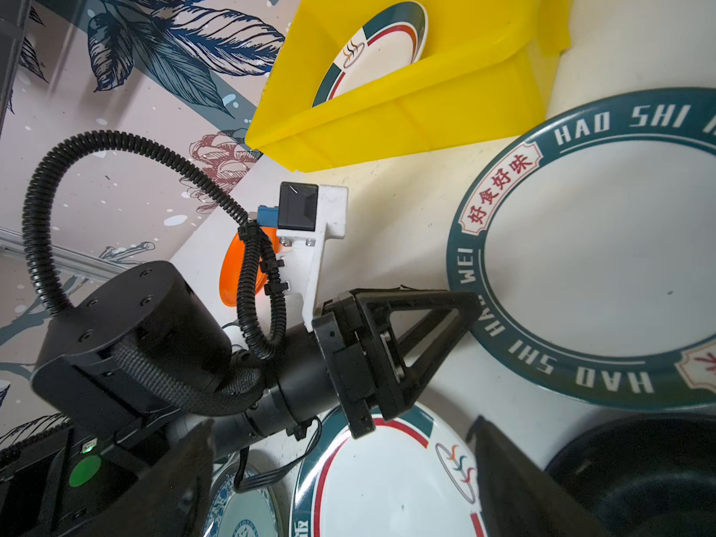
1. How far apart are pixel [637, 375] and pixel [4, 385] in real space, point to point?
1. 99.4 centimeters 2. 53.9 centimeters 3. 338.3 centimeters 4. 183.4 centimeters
1.
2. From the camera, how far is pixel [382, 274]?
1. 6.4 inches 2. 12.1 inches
2.
